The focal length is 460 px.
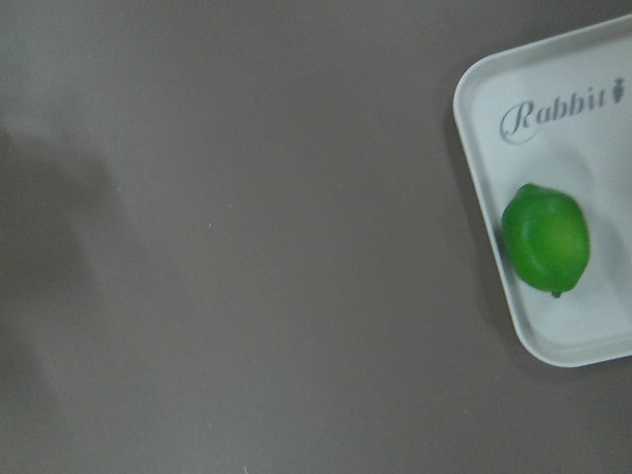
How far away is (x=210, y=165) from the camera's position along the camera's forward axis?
1.145 feet

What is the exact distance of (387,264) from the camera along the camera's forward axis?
0.334 metres

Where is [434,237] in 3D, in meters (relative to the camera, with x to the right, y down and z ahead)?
(0.085, -0.002, 0.329)

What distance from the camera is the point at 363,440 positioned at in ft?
1.117

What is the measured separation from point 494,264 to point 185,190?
234 mm

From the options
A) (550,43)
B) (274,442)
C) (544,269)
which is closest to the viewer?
(544,269)

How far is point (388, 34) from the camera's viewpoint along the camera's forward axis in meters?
0.330

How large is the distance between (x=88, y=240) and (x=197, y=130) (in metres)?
0.123

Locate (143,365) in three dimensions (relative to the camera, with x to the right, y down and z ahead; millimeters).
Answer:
(-136, 99, 361)

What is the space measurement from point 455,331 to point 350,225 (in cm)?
10.7

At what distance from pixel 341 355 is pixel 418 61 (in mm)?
220

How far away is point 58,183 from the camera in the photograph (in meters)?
0.365

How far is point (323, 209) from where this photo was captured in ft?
1.113

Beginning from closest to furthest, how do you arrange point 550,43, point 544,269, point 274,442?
1. point 544,269
2. point 550,43
3. point 274,442

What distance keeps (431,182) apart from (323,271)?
0.331 feet

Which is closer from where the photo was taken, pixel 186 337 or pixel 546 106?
pixel 546 106

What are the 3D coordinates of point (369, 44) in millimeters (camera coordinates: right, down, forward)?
(38, -141, 332)

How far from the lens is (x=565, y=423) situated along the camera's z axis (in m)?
0.322

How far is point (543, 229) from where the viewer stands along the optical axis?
0.893 ft

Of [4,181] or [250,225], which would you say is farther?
[4,181]

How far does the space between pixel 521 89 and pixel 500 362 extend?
7.57 inches

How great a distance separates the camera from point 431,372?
33.3 centimetres

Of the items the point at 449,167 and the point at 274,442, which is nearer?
the point at 449,167
